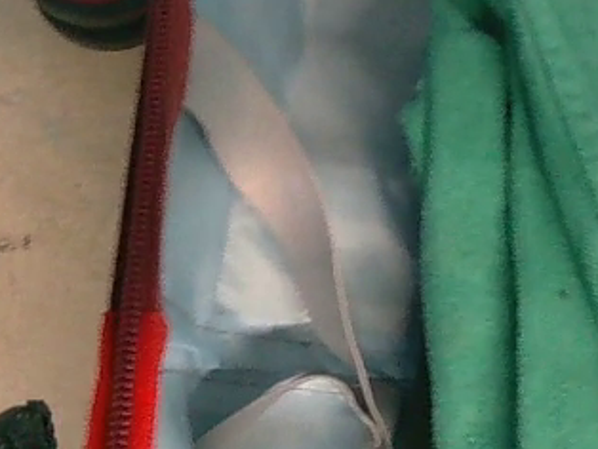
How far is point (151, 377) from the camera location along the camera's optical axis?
0.508 ft

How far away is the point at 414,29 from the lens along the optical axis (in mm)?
299

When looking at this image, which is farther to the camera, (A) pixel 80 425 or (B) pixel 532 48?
(A) pixel 80 425

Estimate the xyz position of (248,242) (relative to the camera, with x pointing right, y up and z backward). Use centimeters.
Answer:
(-1.6, -0.6, -24.9)

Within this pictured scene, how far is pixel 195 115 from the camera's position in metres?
0.19

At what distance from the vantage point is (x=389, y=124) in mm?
285

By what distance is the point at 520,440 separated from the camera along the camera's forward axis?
212 millimetres

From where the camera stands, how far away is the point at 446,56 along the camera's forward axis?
248 mm

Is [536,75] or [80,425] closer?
[536,75]

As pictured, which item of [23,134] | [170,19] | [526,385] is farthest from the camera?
[23,134]

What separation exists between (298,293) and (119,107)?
10.3 centimetres

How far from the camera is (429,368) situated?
0.25 meters

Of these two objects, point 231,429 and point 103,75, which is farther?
point 103,75

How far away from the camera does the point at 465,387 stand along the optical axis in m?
0.22

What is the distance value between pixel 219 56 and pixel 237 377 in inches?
4.46

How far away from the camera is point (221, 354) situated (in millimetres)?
257

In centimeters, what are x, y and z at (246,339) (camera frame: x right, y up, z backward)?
(-1.7, -3.9, -26.1)

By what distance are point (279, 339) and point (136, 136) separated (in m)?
0.11

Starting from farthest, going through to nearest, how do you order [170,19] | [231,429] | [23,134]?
[23,134]
[231,429]
[170,19]

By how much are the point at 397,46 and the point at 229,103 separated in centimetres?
11.9

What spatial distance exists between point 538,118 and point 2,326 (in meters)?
0.20

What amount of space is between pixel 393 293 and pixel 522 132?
7.4 centimetres

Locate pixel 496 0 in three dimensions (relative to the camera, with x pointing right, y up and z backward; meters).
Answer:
(0.068, 0.078, -0.249)
